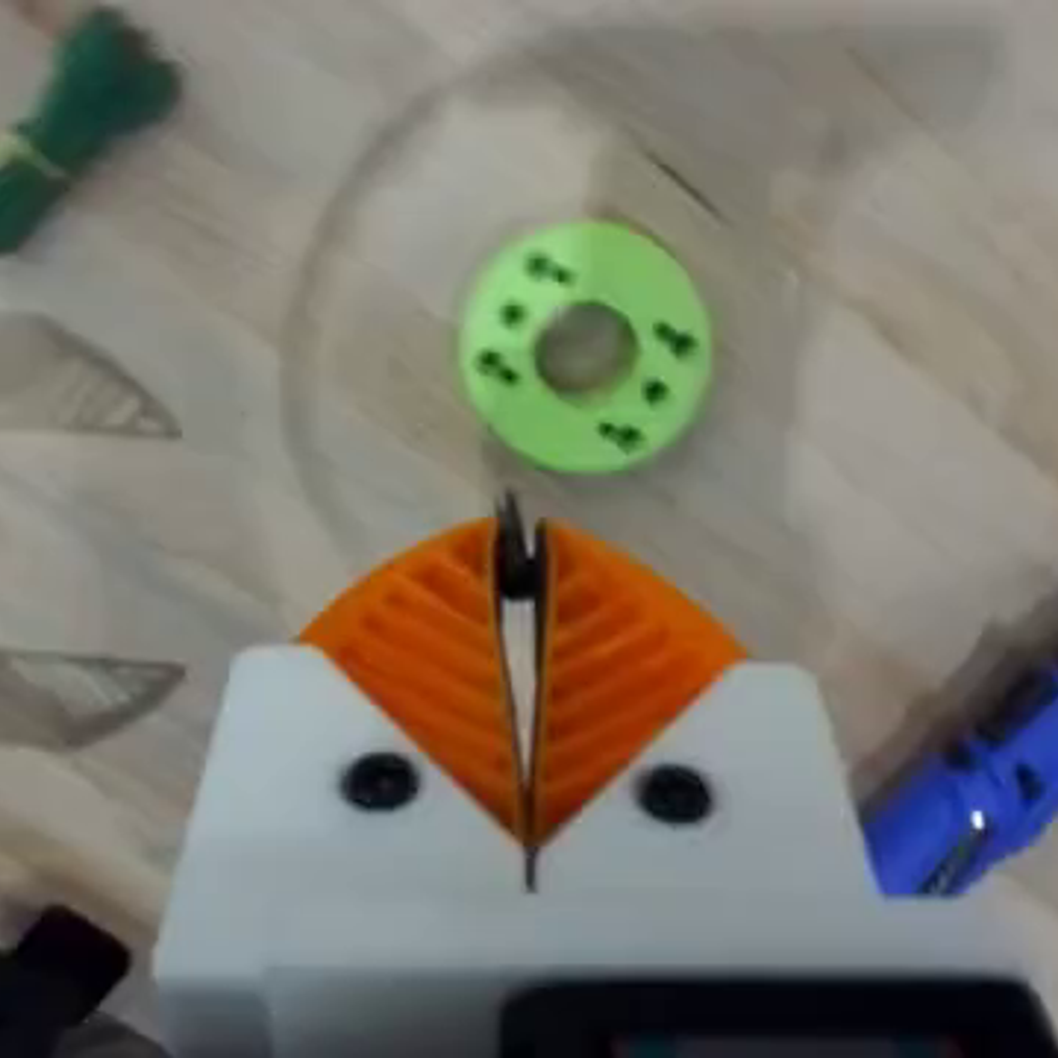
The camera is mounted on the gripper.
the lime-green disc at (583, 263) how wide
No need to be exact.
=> 9 cm.
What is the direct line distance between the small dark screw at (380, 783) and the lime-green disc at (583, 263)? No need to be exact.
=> 26 cm.
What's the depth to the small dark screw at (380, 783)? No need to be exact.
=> 14 cm.
